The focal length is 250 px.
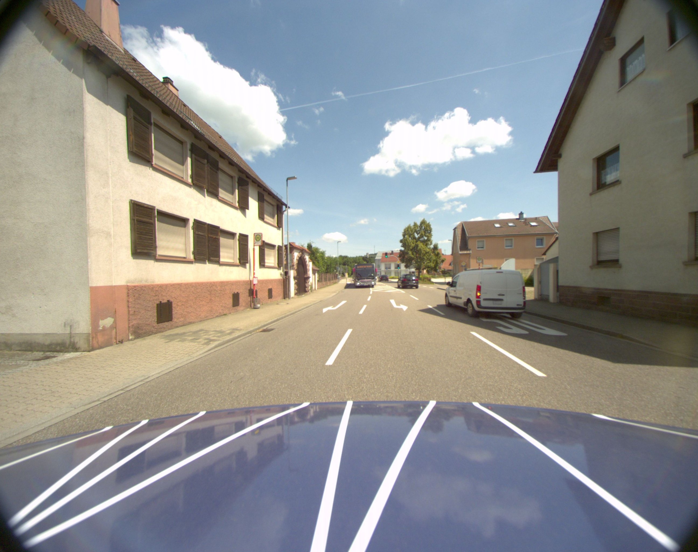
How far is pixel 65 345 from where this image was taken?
5327 mm

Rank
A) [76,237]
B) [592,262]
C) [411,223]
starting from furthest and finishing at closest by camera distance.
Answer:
[411,223] → [592,262] → [76,237]

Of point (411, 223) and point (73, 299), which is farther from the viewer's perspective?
point (411, 223)

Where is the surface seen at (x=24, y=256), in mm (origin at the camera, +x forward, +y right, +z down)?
(5387, -7171, -489)

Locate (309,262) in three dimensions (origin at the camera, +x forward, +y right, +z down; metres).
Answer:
(23.90, -4.00, -1.55)

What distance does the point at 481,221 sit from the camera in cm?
3778

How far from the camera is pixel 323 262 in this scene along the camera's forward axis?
32.7 metres

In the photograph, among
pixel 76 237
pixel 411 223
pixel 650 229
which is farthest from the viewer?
pixel 411 223

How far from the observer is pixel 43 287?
17.6 ft

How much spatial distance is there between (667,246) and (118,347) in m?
15.0

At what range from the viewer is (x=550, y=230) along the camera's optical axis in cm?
3260

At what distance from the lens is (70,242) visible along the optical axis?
5275 millimetres

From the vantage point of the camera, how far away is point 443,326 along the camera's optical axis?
7.72 metres

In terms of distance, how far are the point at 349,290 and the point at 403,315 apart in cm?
1651

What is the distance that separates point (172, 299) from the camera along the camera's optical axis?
7504 millimetres

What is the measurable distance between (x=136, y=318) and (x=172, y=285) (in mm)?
1496

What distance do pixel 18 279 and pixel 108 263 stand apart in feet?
5.66

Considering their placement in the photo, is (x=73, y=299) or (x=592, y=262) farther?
(x=592, y=262)

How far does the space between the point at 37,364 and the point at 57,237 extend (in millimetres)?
2714

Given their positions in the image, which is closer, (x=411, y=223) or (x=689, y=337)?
(x=689, y=337)

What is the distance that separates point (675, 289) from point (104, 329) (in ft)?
48.9

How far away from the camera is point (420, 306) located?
12.9 m

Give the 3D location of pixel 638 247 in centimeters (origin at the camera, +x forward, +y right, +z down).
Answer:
(795, 933, -102)
